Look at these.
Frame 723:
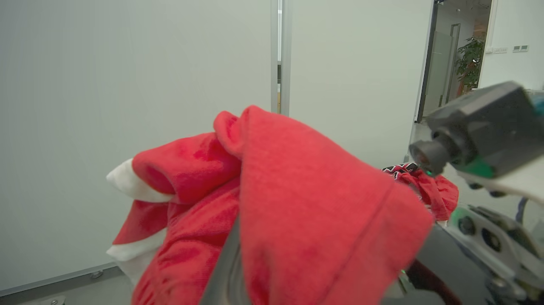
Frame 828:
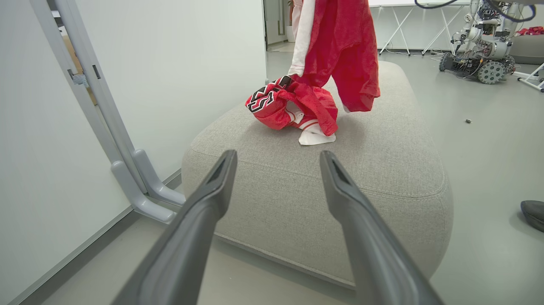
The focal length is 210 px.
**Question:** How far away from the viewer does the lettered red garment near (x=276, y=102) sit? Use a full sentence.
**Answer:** In this image, the depth of the lettered red garment near (x=276, y=102) is roughly 38.7 centimeters.

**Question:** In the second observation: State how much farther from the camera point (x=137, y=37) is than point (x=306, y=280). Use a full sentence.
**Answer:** The camera's distance to point (x=137, y=37) is greater than its distance to point (x=306, y=280) by 8.1 centimeters.

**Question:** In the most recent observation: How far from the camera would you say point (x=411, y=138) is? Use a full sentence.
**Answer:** Point (x=411, y=138) appears at a camera distance of 40.5 centimeters.

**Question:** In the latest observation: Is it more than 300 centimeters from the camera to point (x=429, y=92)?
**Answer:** nope

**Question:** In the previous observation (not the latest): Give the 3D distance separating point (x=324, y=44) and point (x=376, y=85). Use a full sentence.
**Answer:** The distance separating point (x=324, y=44) and point (x=376, y=85) is roughly 40.8 centimeters.

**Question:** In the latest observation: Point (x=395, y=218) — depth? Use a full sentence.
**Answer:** In camera coordinates, point (x=395, y=218) has a depth of 31.7 centimeters.

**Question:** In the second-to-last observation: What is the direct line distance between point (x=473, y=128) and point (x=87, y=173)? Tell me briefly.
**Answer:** Straight-line distance, point (x=473, y=128) to point (x=87, y=173): 80.8 centimeters.

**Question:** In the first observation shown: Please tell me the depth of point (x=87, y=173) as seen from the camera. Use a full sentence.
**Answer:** Relative to the camera, point (x=87, y=173) sits at a depth of 58.8 centimeters.

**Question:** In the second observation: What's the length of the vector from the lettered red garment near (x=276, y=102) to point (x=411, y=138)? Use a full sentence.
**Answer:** The distance of the lettered red garment near (x=276, y=102) from point (x=411, y=138) is about 27.6 centimeters.

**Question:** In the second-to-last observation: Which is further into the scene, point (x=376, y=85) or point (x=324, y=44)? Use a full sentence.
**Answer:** Of point (x=376, y=85) and point (x=324, y=44), the one sitting further away is point (x=376, y=85).

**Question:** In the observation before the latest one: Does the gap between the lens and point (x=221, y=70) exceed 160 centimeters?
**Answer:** nope

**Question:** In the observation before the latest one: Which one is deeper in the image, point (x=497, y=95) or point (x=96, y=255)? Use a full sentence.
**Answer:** When point (x=96, y=255) and point (x=497, y=95) are compared by camera distance, the farther is point (x=96, y=255).

